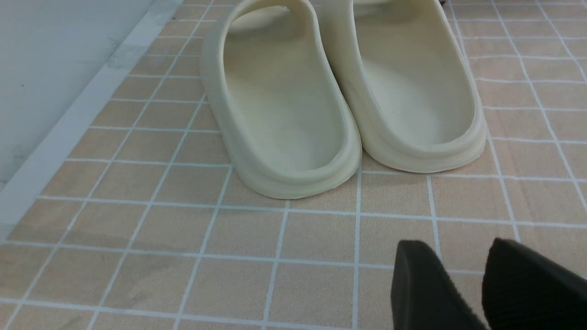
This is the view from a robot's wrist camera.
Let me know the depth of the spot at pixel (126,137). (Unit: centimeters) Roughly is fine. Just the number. 38
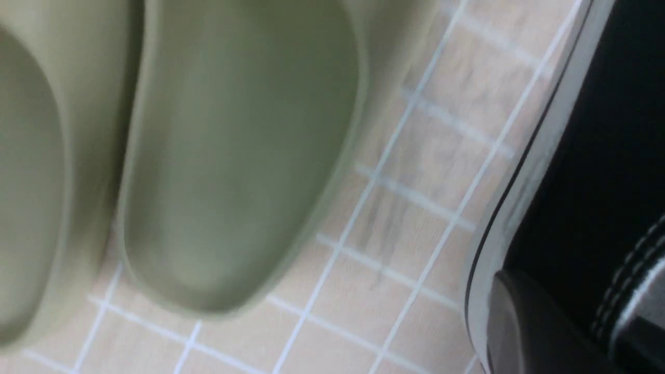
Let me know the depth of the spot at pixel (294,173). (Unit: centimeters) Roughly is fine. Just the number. 22
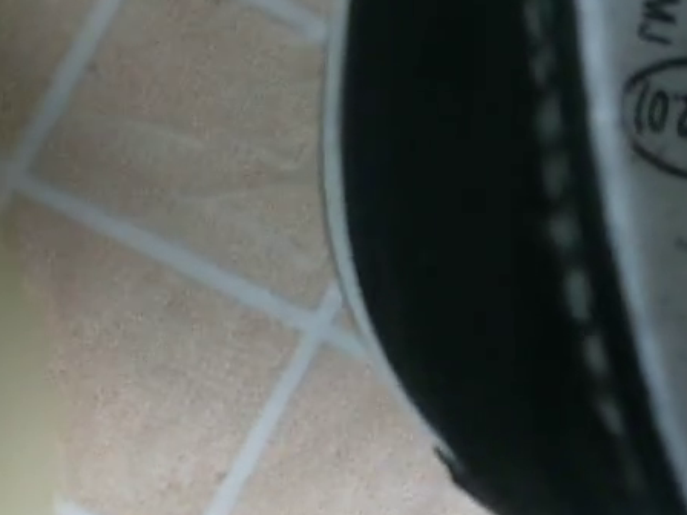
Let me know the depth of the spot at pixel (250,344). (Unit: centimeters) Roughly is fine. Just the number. 22
